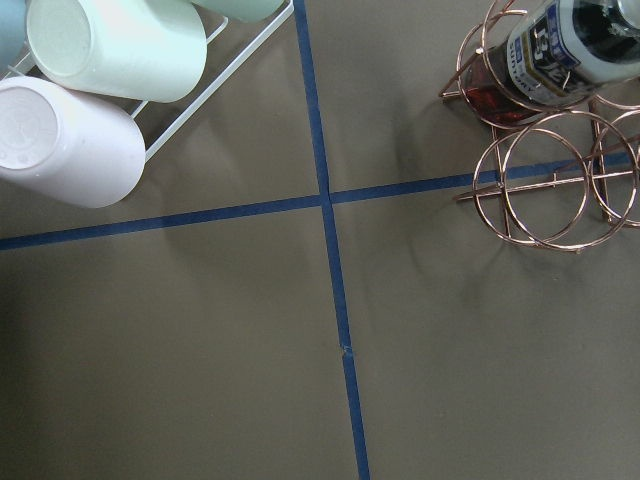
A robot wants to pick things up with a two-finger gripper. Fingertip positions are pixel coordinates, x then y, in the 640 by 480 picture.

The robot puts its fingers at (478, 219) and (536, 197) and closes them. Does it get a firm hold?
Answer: Yes

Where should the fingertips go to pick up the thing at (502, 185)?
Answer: [[494, 211], [520, 203]]

